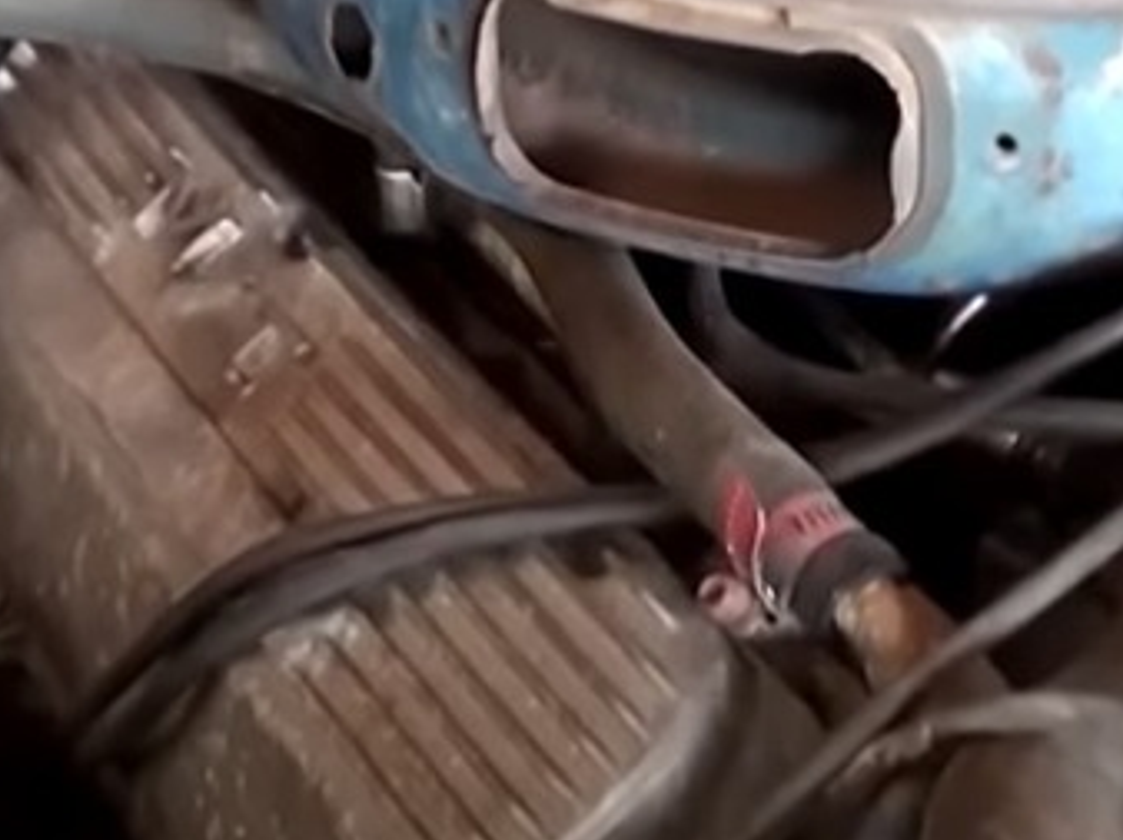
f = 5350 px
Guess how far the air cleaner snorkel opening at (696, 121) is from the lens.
~4.3 ft.
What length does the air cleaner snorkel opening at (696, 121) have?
~0.4 ft.
